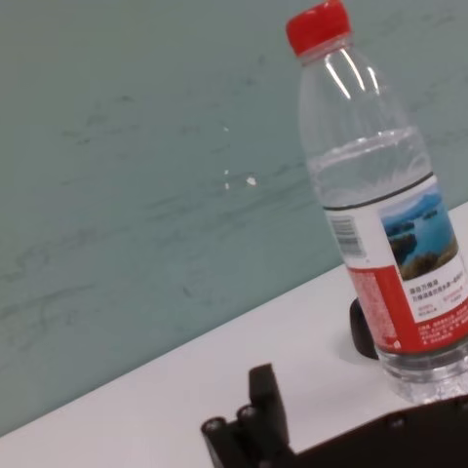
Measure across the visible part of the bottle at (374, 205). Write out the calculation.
Actual size ≈ 6.0 cm
Opposite edges: (329, 221), (437, 183)
Size in the image = √((437 − 329)² + (221 − 183)²) = 114 px
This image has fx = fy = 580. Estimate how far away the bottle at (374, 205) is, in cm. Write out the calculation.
Depth = focal length × actual size / size in the image = 580 × 6.0 / 114 = 30.5 cm
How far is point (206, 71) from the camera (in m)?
0.575
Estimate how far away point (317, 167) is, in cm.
31.7
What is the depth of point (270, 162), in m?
0.608
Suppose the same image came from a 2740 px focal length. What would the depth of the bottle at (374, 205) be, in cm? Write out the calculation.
Depth = focal length × actual size / size in the image = 2740 × 6.0 / 114 = 144.2 cm
